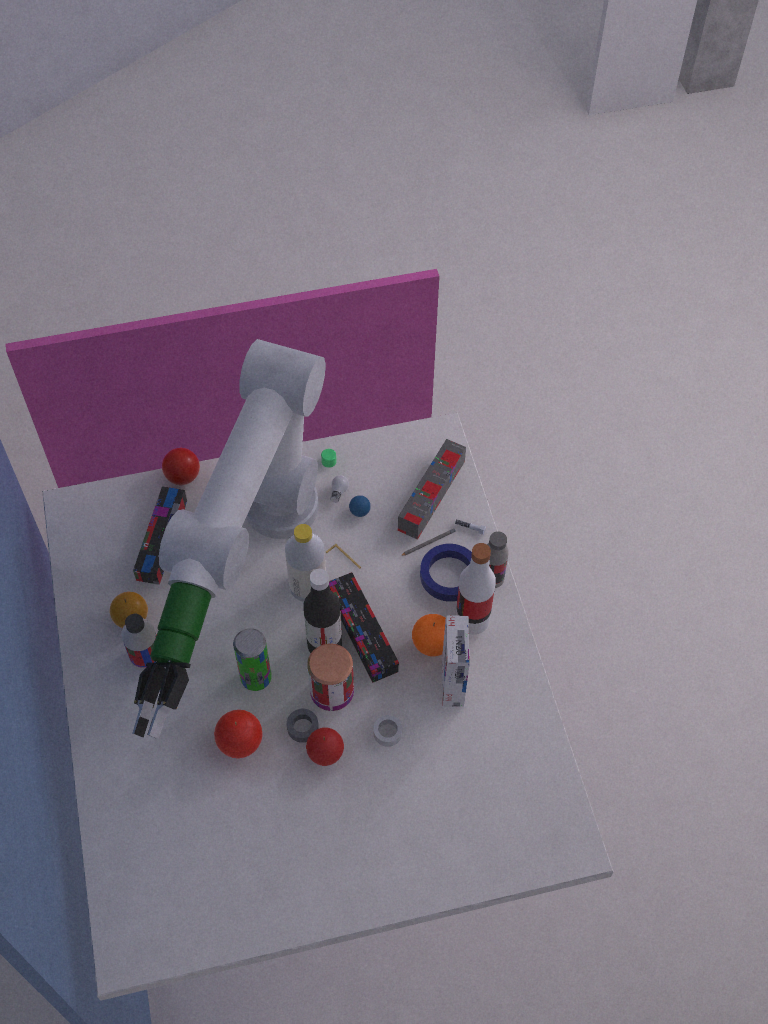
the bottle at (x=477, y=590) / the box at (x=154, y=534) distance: 0.60 metres
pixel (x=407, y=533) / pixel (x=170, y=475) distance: 0.45 metres
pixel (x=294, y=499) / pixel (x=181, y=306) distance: 1.77 metres
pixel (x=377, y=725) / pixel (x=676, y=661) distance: 1.31 metres
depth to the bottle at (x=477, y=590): 2.07 metres
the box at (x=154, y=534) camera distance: 2.25 metres
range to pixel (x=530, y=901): 2.83 metres
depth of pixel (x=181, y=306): 3.80 metres
